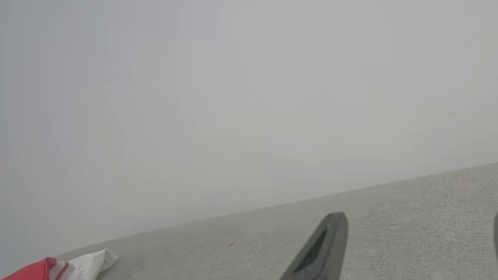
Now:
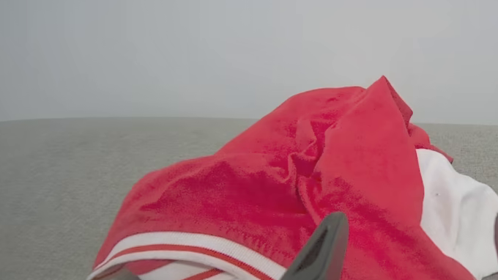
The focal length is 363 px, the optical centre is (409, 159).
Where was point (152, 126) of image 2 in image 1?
[190, 233]
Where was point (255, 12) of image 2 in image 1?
[259, 110]
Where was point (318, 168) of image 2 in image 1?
hidden
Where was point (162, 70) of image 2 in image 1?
[189, 176]
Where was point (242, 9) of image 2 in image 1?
[246, 110]
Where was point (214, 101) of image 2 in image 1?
[238, 193]
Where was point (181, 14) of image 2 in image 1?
[196, 126]
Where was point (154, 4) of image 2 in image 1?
[172, 123]
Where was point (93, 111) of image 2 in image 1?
[135, 224]
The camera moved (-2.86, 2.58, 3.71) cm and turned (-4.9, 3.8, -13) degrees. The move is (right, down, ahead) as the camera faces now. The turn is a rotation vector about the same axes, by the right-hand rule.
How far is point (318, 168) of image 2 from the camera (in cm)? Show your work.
Same point in image 1: hidden, so can't triangulate
Estimated depth ≈ 20.1 cm
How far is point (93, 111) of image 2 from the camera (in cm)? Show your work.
Same point in image 1: (135, 224)
Lens distortion: too large to triangulate
Estimated depth ≈ 58.9 cm
